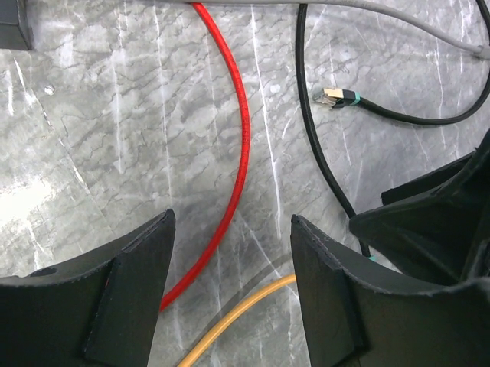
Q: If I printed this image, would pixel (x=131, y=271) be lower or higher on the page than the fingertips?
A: In the image, pixel (x=131, y=271) appears lower than the fingertips.
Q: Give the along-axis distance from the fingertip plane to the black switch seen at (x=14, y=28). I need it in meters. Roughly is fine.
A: 0.07 meters ahead.
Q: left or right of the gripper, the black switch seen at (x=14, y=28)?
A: From what I can see, left.
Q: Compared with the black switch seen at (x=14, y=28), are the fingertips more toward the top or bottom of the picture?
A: The fingertips are closer to the bottom edge than the black switch seen at (x=14, y=28).
